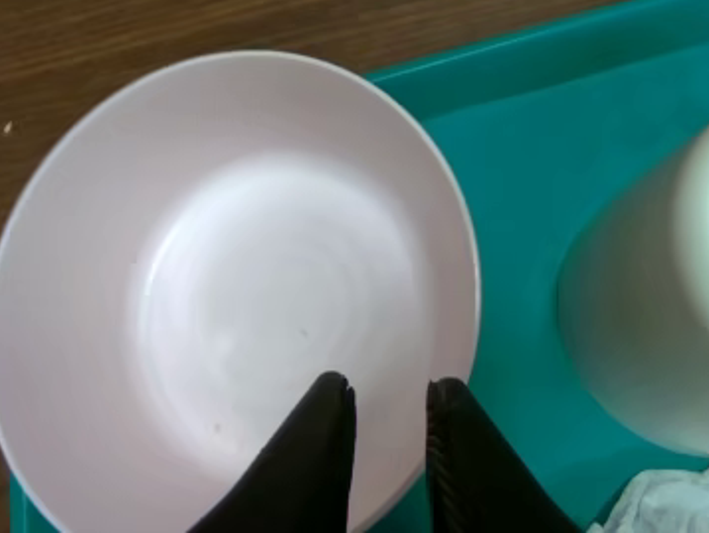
<question>Which way is the white bowl at column 238, row 254 from the gripper, left or right?</question>
<answer>left</answer>
<question>How far does the hand have to reach forward to get level with the white bowl at column 238, row 254, in mm?</question>
<answer>about 89 millimetres</answer>
